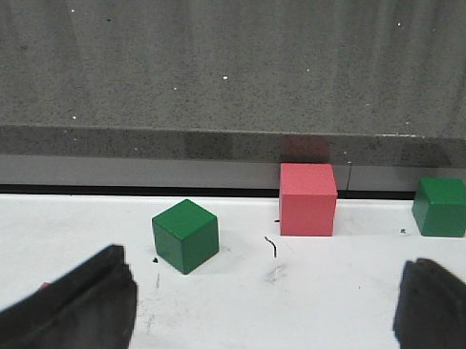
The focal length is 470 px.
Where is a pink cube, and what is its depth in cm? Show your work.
Position in the image: (308, 193)
Endpoints: (307, 234), (308, 164)
Apparent span = sqrt((308 - 307)^2 + (234 - 164)^2) = 70 px
Real span ≈ 8.1 cm
Depth = focal length * real span / apparent span = 470 * 8.1 / 70 = 54.4 cm
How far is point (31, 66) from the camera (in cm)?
66.1
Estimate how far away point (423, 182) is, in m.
0.541
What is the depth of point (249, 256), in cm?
50.3
